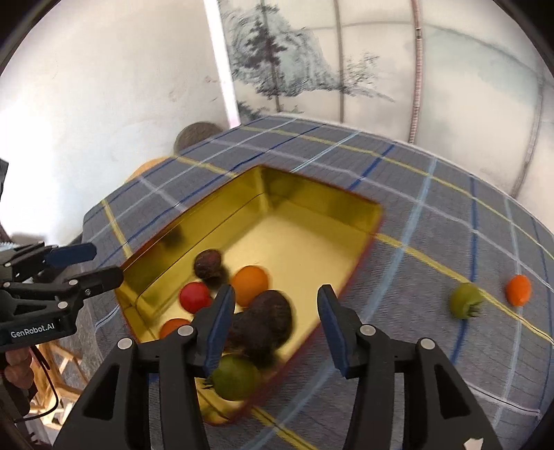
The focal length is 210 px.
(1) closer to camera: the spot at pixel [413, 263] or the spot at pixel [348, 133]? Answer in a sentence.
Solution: Between the spot at pixel [413, 263] and the spot at pixel [348, 133], the one that comes first in depth is the spot at pixel [413, 263].
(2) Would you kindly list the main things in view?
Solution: Yellow-lined container, assorted fruit-like items, checked tablecloth, black gripper, another black robotic gripper, pale patterned wall
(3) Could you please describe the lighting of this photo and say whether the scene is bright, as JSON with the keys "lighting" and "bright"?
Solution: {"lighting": "soft daylight-like light", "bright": true}
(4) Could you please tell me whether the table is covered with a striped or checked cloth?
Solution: Yes, it is.
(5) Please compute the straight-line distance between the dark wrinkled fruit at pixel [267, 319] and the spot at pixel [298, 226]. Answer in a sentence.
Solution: From the dark wrinkled fruit at pixel [267, 319] to the spot at pixel [298, 226] it is 13.2 cm.
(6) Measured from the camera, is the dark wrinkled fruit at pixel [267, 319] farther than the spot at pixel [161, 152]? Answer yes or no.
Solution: no
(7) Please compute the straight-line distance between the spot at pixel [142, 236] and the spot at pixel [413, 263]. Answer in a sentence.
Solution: From the spot at pixel [142, 236] to the spot at pixel [413, 263] it is 36.0 cm.
